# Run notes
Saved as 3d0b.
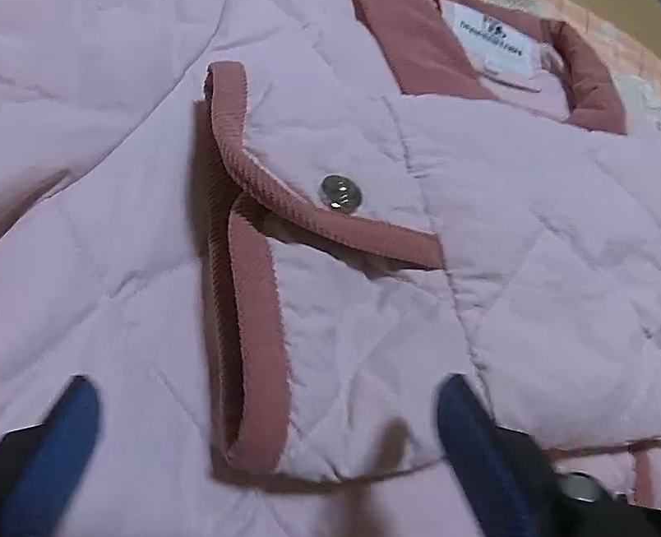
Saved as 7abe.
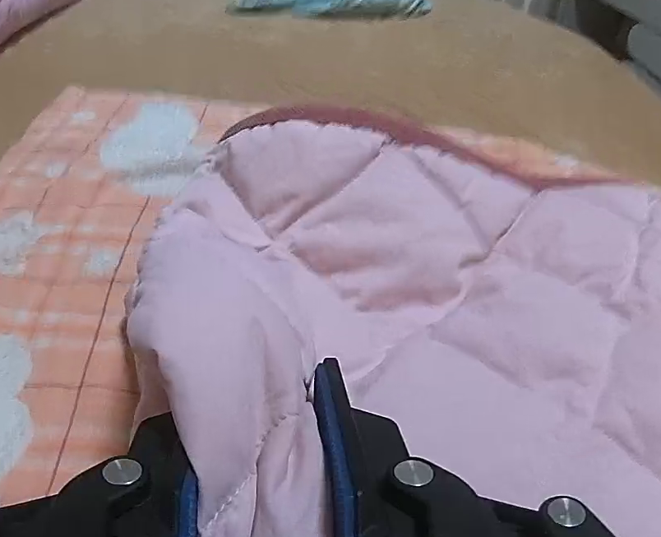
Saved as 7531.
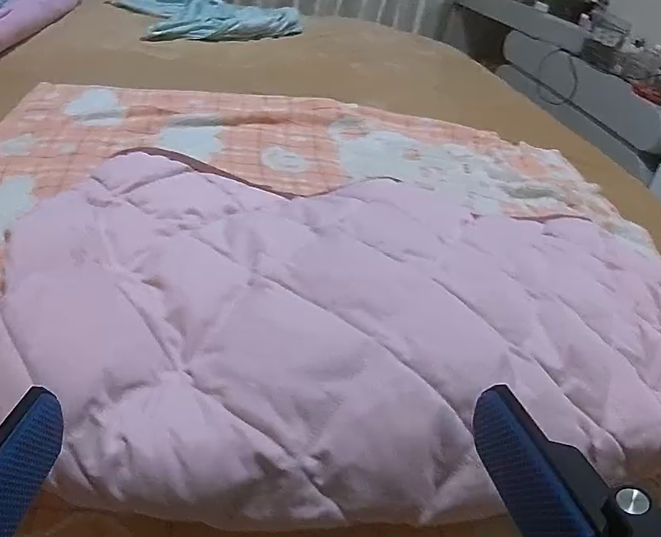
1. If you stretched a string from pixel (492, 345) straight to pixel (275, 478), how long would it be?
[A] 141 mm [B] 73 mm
[A]
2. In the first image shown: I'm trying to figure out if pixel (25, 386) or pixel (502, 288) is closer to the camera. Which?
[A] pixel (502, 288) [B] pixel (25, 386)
[B]
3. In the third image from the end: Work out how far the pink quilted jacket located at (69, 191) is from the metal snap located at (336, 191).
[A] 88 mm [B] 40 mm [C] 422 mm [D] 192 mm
[A]
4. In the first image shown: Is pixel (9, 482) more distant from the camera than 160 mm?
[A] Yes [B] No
[B]
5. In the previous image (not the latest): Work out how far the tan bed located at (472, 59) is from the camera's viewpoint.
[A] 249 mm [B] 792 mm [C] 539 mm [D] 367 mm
[B]
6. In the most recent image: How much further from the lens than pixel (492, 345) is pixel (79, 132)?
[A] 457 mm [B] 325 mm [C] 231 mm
[B]
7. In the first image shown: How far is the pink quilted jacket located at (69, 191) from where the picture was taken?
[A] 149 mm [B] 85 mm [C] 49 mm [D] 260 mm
[A]
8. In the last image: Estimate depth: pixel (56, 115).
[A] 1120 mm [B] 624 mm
[B]
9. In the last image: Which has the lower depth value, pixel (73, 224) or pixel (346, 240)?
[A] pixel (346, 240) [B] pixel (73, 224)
[B]
